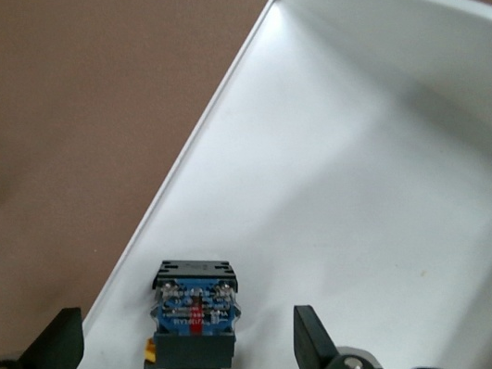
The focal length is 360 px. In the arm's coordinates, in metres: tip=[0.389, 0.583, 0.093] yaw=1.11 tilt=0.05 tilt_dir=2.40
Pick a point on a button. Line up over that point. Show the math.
Button: pixel (194, 315)
Spot straight below the gripper: (188, 306)
Error right in the image ≈ 0.003 m
Error up in the image ≈ -0.004 m
Image right, in the arm's axes = (cos(yaw), sin(yaw)) = (cos(1.11), sin(1.11)) = (0.445, 0.896)
Image up, in the arm's axes = (-sin(yaw), cos(yaw)) = (-0.896, 0.445)
Move = error right × image right + error up × image up = 0.003 × (0.445, 0.896) + (-0.004) × (-0.896, 0.445) = (0.005, 0.001) m
New position = tip + move = (0.389, 0.583) + (0.005, 0.001) = (0.394, 0.584) m
Length of the move = √(0.005² + 0.001²) = 0.005 m
Lined up already (within 0.02 m)? 0.005 < 0.02, so yes
